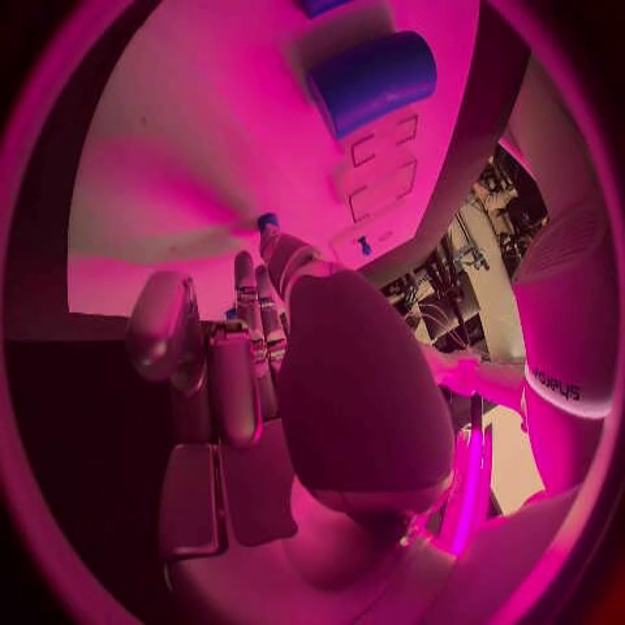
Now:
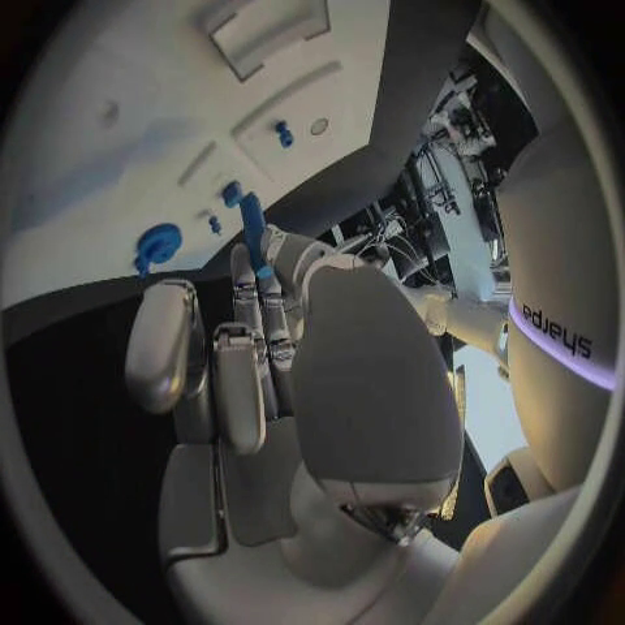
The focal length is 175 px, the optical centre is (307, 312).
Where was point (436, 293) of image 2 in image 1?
[467, 358]
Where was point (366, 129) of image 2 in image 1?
[414, 228]
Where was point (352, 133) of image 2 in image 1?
[404, 233]
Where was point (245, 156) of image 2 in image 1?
[333, 254]
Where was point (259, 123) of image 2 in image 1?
[350, 236]
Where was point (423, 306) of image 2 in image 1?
[454, 369]
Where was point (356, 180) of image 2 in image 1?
[400, 260]
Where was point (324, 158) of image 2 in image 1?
[382, 250]
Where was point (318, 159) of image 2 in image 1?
[377, 252]
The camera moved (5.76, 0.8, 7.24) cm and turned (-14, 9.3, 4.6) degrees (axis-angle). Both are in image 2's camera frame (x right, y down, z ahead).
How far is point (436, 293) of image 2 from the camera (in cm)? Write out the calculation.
Same point in image 1: (467, 358)
Lens distortion: too large to triangulate
Depth ≈ 43.1 cm
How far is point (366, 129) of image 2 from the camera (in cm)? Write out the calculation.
Same point in image 1: (414, 228)
Lens distortion: too large to triangulate
Depth ≈ 19.8 cm
